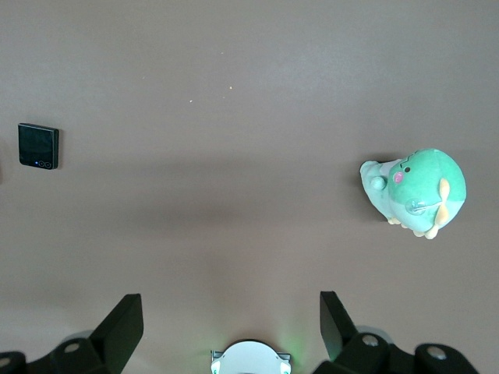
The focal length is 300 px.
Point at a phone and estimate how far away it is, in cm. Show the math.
Pixel: (39, 146)
Edge pixels: (38, 125), (38, 167)
Span in pixels = 167 - 125 = 42 px
True span ≈ 8.6 cm
Distance = focal length × true span / span in pixels = 300 × 8.6 / 42 = 61.4 cm
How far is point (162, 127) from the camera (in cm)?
59.0
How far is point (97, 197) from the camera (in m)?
0.635
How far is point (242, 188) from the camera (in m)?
0.612
